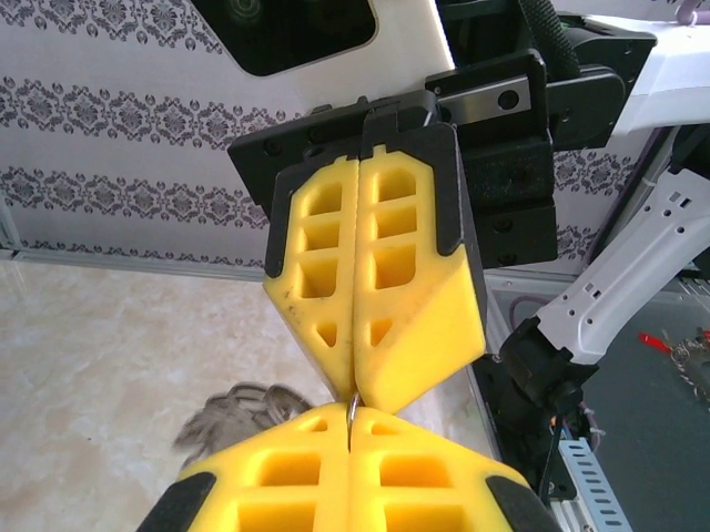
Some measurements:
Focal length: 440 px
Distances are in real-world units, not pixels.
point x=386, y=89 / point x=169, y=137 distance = 581 millimetres
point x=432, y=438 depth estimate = 76 millimetres
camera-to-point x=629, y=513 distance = 470 millimetres
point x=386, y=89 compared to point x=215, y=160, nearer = point x=386, y=89
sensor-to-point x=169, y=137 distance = 632 millimetres
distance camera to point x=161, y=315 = 599 millimetres
